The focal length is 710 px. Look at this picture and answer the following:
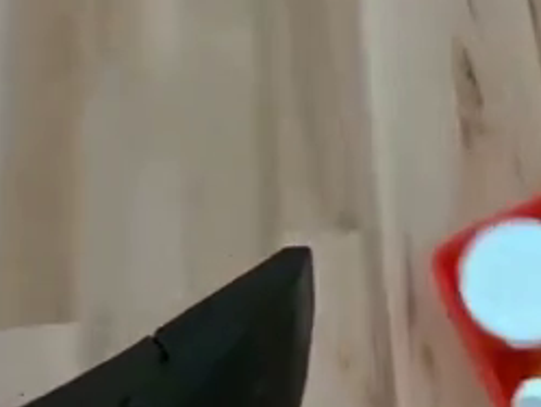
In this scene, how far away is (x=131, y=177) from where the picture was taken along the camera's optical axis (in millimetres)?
325

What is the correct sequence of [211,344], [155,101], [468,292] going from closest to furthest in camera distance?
[211,344]
[468,292]
[155,101]

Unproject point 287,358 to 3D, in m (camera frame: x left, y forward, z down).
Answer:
(-0.003, 0.091, 0.019)

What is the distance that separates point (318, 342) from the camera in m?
0.309

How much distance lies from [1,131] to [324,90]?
0.141 meters

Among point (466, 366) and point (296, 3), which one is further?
point (296, 3)

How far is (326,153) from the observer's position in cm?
32.8

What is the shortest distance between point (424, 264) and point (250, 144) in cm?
9.6

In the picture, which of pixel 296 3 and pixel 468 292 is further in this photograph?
pixel 296 3

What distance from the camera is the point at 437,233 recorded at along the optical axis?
0.320 m

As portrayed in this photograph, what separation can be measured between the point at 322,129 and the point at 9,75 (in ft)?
0.456

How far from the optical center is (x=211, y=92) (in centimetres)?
33.4

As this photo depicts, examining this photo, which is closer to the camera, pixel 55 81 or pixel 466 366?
pixel 466 366

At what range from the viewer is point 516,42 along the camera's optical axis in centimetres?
34.2

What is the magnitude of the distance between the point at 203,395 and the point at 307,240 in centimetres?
25.3

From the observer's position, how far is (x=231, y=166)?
326mm

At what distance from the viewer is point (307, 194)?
0.323 metres

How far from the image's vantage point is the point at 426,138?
0.330m

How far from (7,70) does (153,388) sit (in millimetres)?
297

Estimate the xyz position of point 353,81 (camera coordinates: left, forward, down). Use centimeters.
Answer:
(-4.0, 33.6, -5.9)

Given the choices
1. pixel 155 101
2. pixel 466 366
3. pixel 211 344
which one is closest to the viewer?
pixel 211 344

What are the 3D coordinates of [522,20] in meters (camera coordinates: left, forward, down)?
(-0.130, 0.344, -0.095)

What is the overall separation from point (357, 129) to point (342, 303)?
8.1 cm
